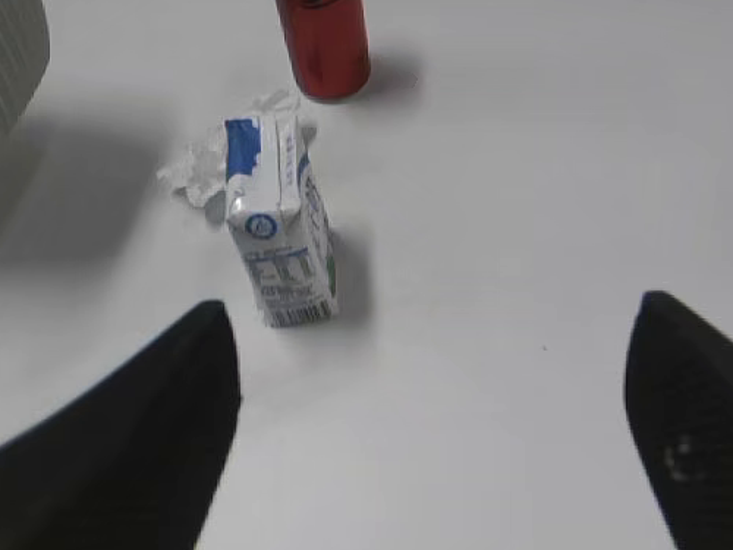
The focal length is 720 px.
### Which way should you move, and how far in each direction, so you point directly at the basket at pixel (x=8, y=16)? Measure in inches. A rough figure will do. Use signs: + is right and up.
-8, +0

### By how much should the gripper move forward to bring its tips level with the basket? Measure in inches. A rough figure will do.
11

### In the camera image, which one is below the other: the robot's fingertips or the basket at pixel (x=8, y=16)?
the robot's fingertips

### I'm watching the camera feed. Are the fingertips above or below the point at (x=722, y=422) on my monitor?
above

